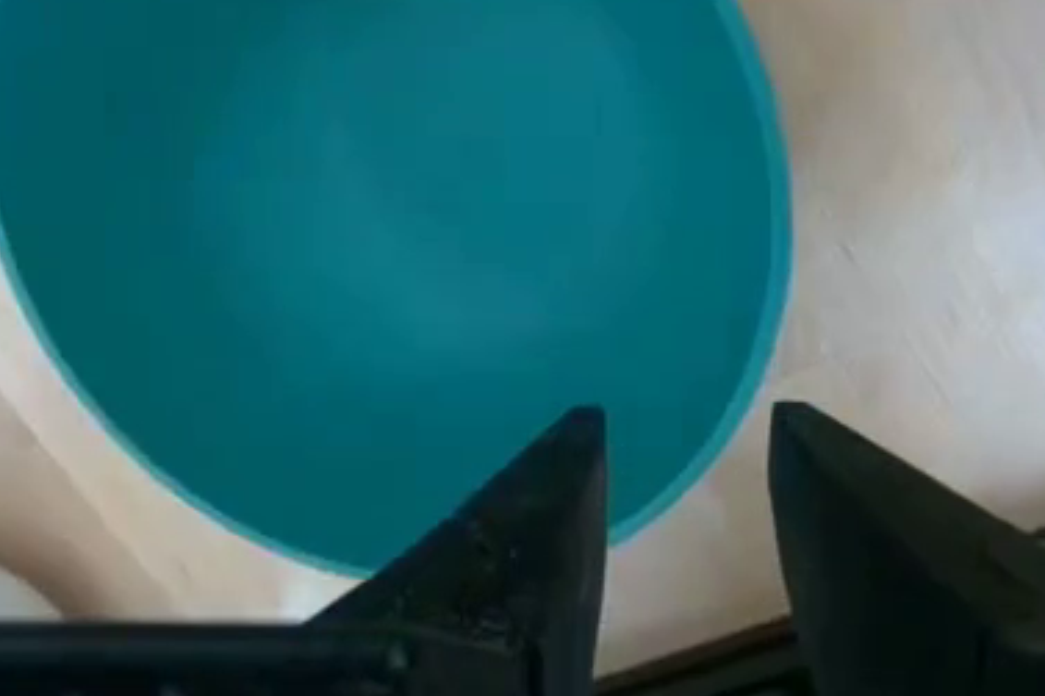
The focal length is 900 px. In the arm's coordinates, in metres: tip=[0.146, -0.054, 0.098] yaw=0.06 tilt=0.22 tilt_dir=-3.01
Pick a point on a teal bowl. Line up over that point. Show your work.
Teal bowl: pixel (375, 117)
Where the gripper would land: (726, 296)
Gap right in the picture: about -0.089 m
Gap up in the picture: about 0.015 m
Picture right, in the arm's axes = (cos(yaw), sin(yaw)) = (cos(0.06), sin(0.06)) = (0.998, 0.060)
Picture up, in the arm's axes = (-sin(yaw), cos(yaw)) = (-0.060, 0.998)
Move = gap right * picture right + gap up * picture up = -0.089 * (0.998, 0.060) + 0.015 * (-0.060, 0.998) = (-0.090, 0.010) m
Goal = tip + move = (0.146, -0.054) + (-0.090, 0.010) = (0.056, -0.044) m
Distance to move = sqrt((-0.090)^2 + 0.010^2) = 0.091 m
Lined up to begin with (within 0.02 m)? 0.091 >= 0.02, so no
